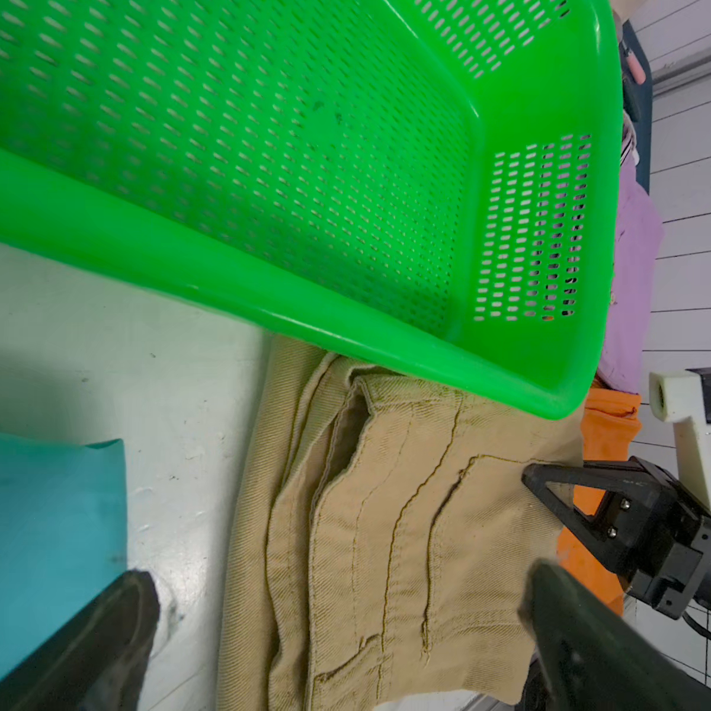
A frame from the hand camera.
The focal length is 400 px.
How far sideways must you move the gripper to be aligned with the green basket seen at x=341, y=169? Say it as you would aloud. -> Right: thirteen millimetres
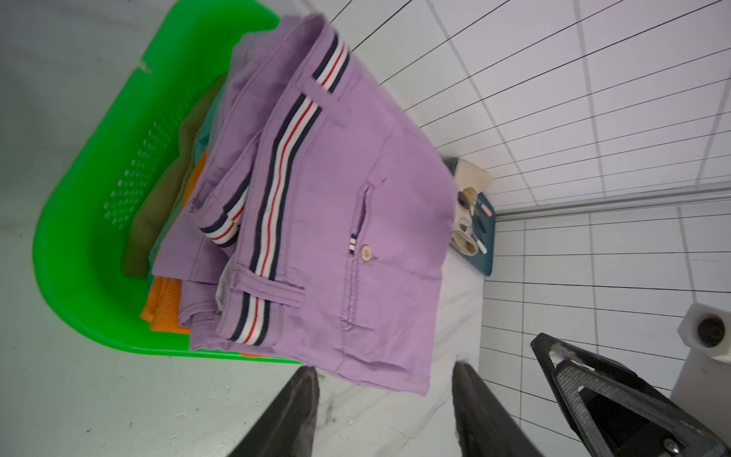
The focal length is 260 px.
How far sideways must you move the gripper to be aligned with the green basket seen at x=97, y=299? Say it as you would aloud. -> Left: one hundred sixty-four millimetres
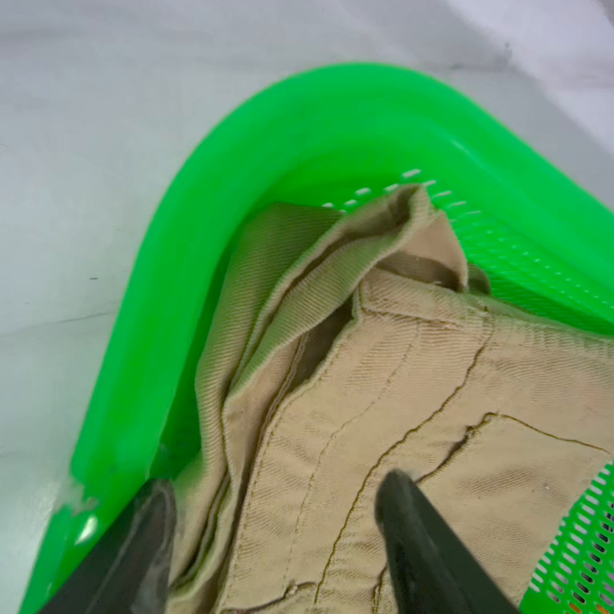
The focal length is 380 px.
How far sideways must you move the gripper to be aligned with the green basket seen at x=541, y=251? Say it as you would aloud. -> Right: one hundred twenty-two millimetres
